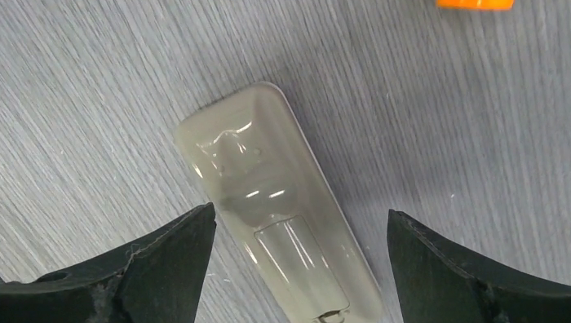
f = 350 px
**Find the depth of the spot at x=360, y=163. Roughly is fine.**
I'd say 6 in.

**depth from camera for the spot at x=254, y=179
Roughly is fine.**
Roughly 6 in from the viewpoint.

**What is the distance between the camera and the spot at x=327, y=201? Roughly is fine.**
Approximately 6 in.

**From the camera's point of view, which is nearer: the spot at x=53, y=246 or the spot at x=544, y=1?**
That would be the spot at x=544, y=1.

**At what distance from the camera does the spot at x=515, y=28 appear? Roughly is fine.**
It's roughly 5 in from the lens.

